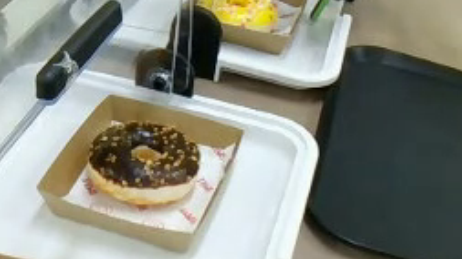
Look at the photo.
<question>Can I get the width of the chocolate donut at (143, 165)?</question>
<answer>Around 0.094 m</answer>
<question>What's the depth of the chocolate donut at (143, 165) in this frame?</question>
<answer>Around 0.564 m</answer>
